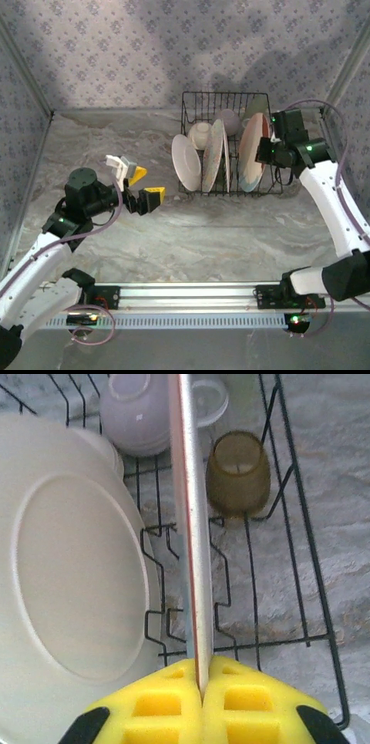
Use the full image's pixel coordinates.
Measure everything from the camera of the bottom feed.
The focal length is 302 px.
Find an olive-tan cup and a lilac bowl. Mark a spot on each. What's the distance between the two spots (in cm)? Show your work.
Olive-tan cup: at (237, 469), depth ≈ 27.7 cm
Lilac bowl: at (136, 409), depth ≈ 33.3 cm
Gap across the image ≈ 13.5 cm
Depth gap = 33.3 − 27.7 = 5.6 cm
Total distance = √(gap across the image² + depth gap²) = √(13.5² + 5.6²) = 14.6 cm
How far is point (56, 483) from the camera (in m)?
0.218
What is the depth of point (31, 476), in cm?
19.6
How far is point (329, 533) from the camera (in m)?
0.347
